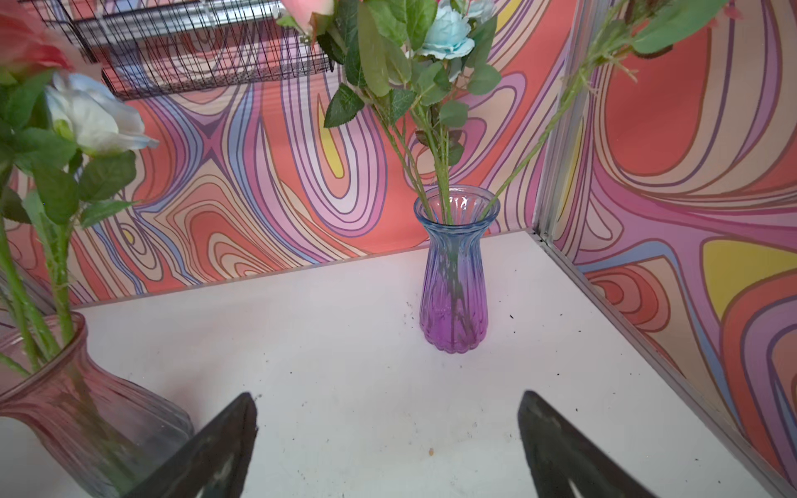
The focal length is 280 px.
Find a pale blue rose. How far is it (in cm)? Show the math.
Pixel: (446, 44)
Endpoints: (430, 27), (473, 47)
Span in the image = √((473 - 430)² + (47 - 27)²) = 47 px
Real span ≈ 4.9 cm
Distance = focal length × real span / span in the image = 280 × 4.9 / 47 = 29.2 cm
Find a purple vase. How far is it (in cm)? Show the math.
Pixel: (455, 294)
Endpoints: (457, 185), (457, 352)
Span in the image = 352 - 185 = 167 px
Real span ≈ 23.1 cm
Distance = focal length × real span / span in the image = 280 × 23.1 / 167 = 38.7 cm
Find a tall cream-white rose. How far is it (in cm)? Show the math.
Pixel: (103, 123)
Endpoints: (78, 145), (115, 97)
Span in the image = √((115 - 78)² + (145 - 97)²) = 61 px
Real span ≈ 5.3 cm
Distance = focal length × real span / span in the image = 280 × 5.3 / 61 = 24.3 cm
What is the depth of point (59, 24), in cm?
39.3
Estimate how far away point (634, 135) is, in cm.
42.1
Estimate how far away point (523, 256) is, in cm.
58.0
